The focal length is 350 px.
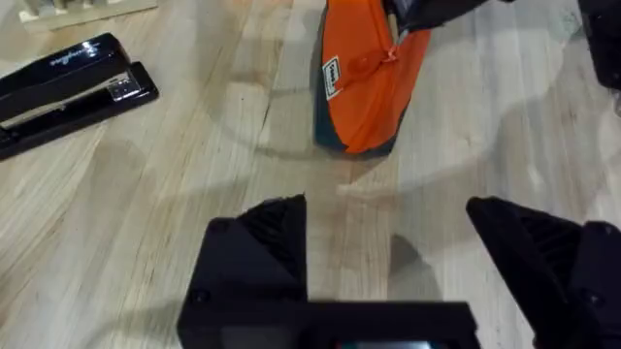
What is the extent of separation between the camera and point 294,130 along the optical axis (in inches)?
13.58

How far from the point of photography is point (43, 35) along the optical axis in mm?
352

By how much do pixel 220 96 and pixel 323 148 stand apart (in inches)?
4.51

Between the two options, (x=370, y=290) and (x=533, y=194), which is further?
(x=533, y=194)

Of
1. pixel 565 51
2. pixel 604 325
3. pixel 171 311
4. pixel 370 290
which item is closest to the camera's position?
pixel 604 325

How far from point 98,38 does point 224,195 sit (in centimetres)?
16.1

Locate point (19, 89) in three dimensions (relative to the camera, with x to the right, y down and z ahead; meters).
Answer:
(-0.216, -0.067, 0.266)

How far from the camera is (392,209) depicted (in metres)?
0.324

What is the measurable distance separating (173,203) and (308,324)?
0.246 meters

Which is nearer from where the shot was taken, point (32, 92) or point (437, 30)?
point (32, 92)

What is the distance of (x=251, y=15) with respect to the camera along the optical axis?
399 mm

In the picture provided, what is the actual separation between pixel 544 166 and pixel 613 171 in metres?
0.081

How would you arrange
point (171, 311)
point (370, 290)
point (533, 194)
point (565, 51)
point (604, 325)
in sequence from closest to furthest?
point (604, 325)
point (171, 311)
point (370, 290)
point (533, 194)
point (565, 51)

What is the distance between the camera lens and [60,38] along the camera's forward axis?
0.353 m

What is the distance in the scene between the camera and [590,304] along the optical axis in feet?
0.387

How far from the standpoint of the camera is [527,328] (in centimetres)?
29.7

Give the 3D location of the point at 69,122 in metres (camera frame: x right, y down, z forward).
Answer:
(-0.207, -0.048, 0.306)

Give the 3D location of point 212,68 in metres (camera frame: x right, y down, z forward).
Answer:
(-0.098, -0.113, 0.362)

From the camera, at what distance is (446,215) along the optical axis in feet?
1.080

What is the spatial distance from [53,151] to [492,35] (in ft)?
1.615

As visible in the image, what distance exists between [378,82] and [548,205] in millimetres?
221

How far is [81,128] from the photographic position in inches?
12.47

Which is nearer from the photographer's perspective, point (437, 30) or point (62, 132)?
point (62, 132)
